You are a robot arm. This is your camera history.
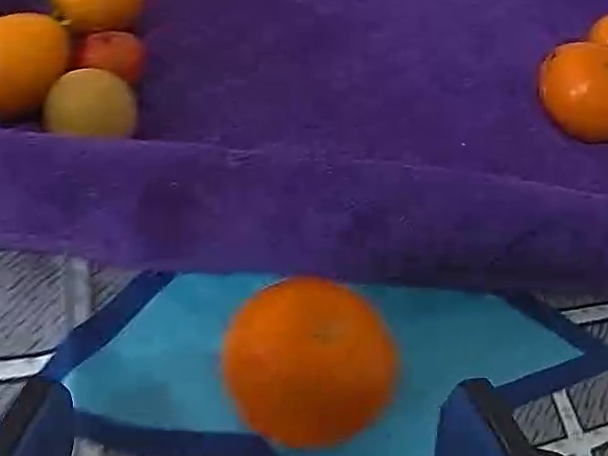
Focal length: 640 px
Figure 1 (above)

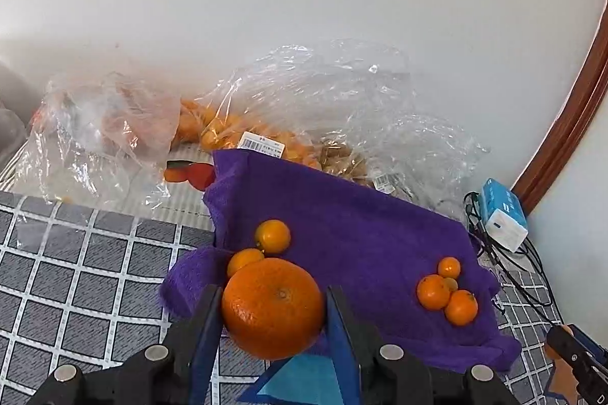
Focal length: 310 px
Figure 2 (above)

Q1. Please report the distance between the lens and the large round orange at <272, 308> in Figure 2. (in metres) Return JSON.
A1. {"estimate_m": 0.102}

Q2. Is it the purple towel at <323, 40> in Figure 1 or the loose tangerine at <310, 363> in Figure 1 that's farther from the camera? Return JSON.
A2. {"estimate": "purple towel"}

